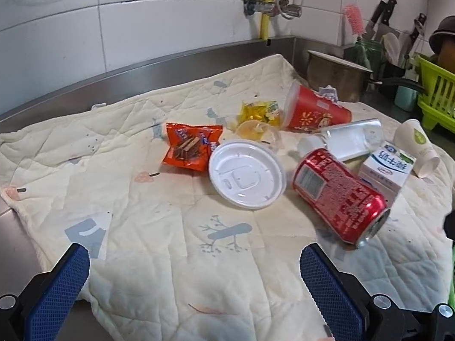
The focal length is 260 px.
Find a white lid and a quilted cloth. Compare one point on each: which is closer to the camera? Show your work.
White lid: at (246, 172), depth ~ 31.8 cm
Quilted cloth: at (196, 286), depth ~ 21.6 cm
Depths: 21.6 < 31.8
Closer: quilted cloth
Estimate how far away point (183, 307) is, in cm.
19.9
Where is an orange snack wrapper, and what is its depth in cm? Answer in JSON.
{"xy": [191, 144], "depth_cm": 34.7}
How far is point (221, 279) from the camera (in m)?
0.222
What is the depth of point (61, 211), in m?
0.277
